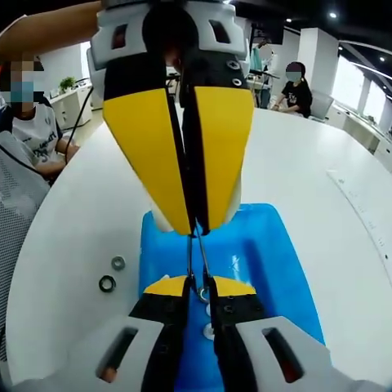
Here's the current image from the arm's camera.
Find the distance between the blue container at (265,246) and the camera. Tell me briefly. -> The depth of the blue container at (265,246) is 6.2 inches.
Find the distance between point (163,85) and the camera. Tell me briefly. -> The depth of point (163,85) is 1.9 inches.
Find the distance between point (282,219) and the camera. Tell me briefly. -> The depth of point (282,219) is 8.3 inches.
